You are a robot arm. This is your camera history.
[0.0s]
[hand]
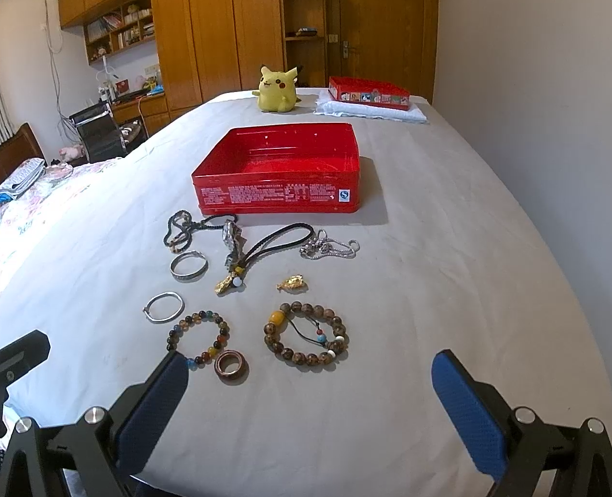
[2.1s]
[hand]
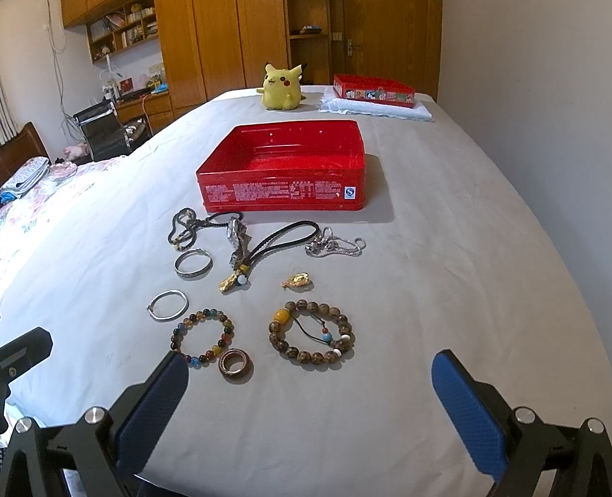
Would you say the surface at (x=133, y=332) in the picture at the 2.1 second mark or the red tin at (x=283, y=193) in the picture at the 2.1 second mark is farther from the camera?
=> The red tin at (x=283, y=193) in the picture at the 2.1 second mark
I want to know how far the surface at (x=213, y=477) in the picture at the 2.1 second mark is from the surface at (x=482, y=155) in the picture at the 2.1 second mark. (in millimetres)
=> 789mm
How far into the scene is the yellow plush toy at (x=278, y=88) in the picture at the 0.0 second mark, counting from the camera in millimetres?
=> 828mm
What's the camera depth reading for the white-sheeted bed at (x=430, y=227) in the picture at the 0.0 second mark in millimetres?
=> 399mm
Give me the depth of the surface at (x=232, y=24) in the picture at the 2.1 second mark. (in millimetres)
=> 1798mm
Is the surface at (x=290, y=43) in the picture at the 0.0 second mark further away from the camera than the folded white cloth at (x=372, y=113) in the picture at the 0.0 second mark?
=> Yes
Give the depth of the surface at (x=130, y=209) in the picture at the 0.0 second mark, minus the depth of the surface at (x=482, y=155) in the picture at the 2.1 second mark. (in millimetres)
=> -128mm
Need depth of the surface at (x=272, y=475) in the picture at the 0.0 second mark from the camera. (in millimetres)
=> 174mm
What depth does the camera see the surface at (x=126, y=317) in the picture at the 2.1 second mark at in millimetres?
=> 293mm
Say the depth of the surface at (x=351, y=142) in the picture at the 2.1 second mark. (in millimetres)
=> 570mm
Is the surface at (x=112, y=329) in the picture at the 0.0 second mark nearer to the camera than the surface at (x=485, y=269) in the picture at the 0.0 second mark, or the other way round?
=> The surface at (x=112, y=329) in the picture at the 0.0 second mark
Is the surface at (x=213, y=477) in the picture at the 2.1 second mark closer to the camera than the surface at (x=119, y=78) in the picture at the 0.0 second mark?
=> Yes
